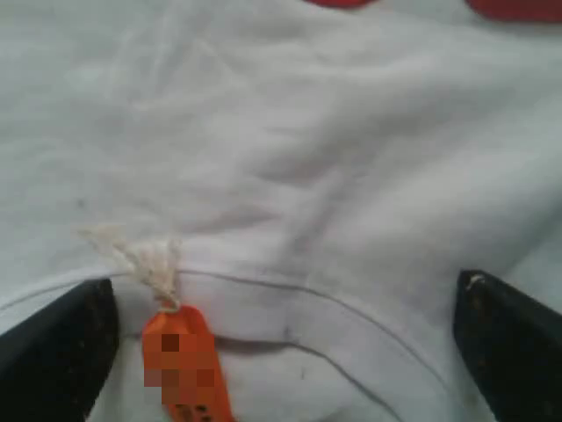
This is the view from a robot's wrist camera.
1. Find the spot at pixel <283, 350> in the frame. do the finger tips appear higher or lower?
higher
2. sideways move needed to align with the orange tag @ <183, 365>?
left 2.8 cm
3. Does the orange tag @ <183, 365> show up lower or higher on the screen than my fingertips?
lower
